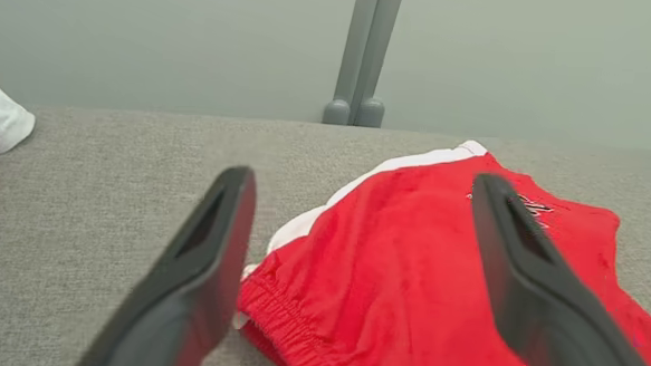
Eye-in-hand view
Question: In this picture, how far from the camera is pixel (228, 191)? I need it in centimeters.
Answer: That's 10.5 cm.

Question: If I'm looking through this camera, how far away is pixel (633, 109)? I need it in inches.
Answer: Somewhere near 41.5 in.

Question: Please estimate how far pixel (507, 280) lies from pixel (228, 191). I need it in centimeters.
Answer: About 5.3 cm.

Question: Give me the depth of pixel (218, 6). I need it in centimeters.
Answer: About 78.3 cm from the camera.

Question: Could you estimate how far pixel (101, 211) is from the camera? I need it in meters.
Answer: I'd say 0.316 m.

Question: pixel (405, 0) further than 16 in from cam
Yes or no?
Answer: yes

